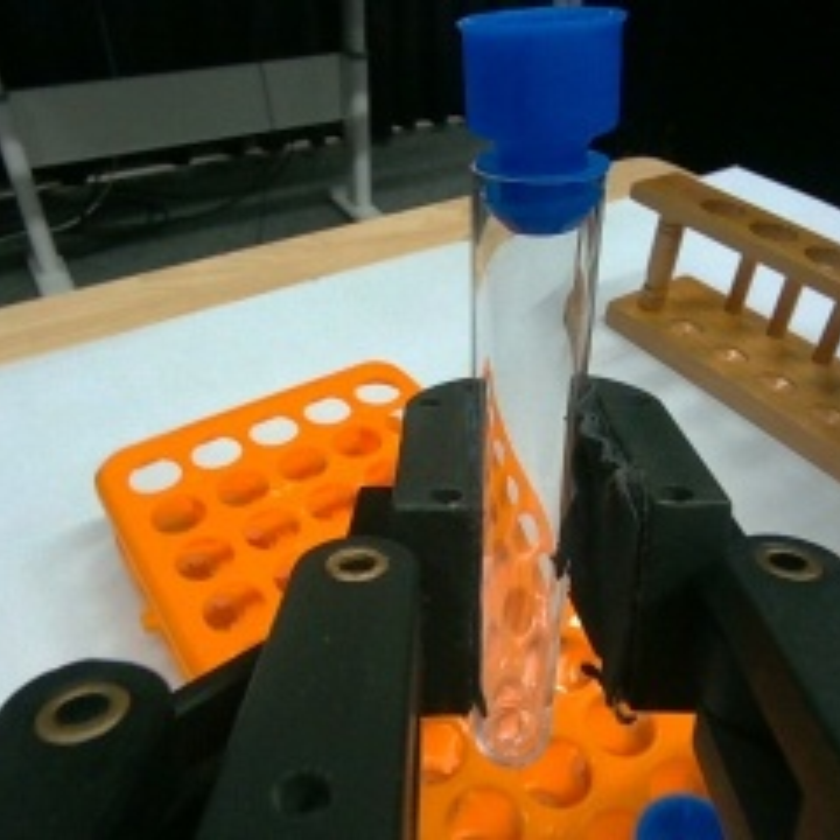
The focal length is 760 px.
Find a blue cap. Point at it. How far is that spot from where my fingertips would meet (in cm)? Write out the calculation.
Where the fingertips would meet: at (519, 472), depth ≈ 11.4 cm
Blue cap: at (540, 50), depth ≈ 5.9 cm
Ahead = object depth - fingertip depth = 5.9 - 11.4 = -5.5 cm
Right of the fingertips ≈ -0.3 cm
Down from the fingertips ≈ -3.7 cm
Distance = sqrt(ahead^2 + right^2 + down^2) = sqrt((-5.5)^2 + (-0.3)^2 + (-3.7)^2) = 6.6 cm
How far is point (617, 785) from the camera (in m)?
0.185
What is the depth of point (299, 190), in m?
2.085
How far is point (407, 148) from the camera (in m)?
2.384
